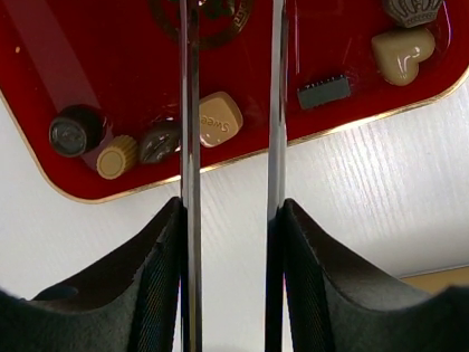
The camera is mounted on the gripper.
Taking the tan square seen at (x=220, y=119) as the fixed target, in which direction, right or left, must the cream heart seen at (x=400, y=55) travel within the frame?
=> left
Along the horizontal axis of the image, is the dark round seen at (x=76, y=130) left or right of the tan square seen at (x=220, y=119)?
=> left
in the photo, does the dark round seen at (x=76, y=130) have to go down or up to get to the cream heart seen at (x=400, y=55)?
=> up
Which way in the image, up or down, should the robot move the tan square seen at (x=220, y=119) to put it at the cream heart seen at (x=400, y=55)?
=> up
